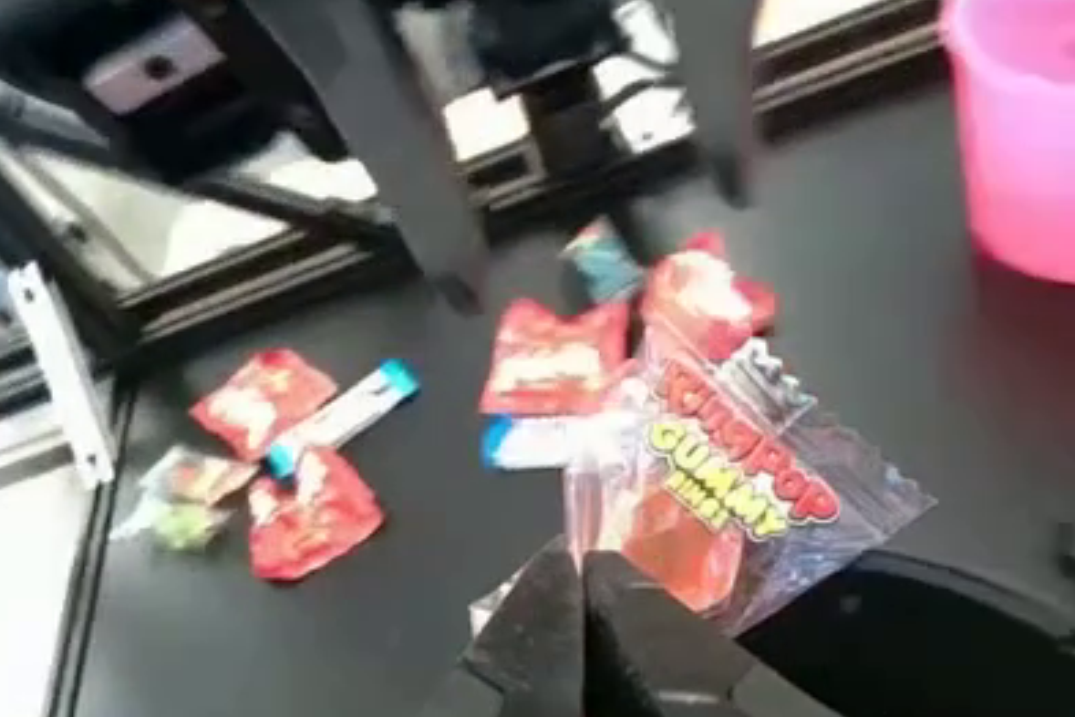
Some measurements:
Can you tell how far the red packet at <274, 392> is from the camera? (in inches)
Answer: Approx. 22.3 in.
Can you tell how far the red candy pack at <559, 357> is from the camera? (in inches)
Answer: Approx. 19.6 in.
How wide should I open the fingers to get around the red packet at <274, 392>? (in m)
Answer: Approx. 0.071 m.
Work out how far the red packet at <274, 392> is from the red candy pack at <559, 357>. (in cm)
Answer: Approx. 19.0 cm.
